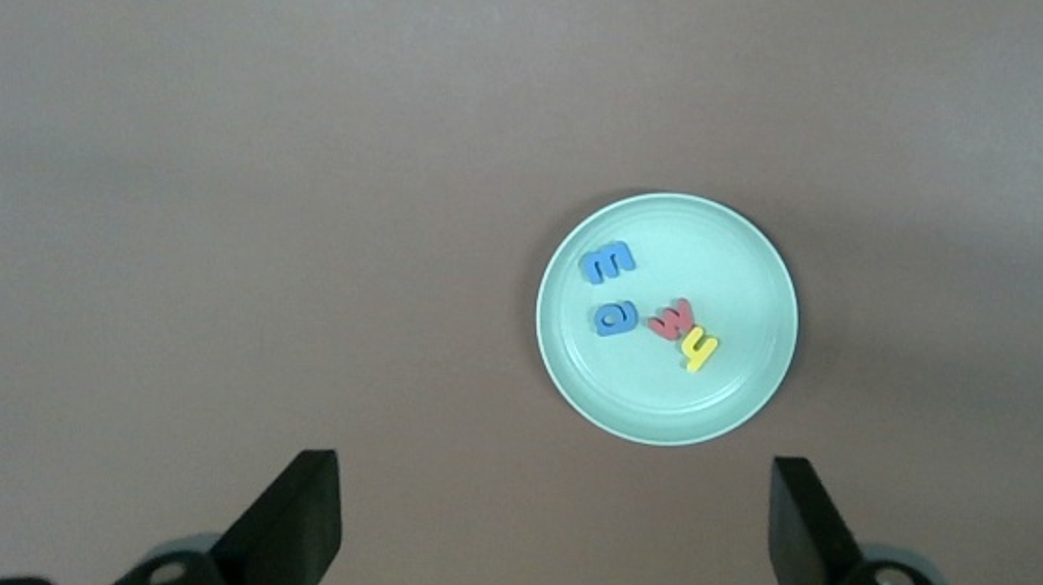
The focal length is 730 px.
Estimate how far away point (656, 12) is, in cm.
55.2
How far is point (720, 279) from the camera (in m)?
0.57
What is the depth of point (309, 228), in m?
0.60
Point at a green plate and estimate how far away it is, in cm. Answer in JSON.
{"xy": [695, 251], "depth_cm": 57.2}
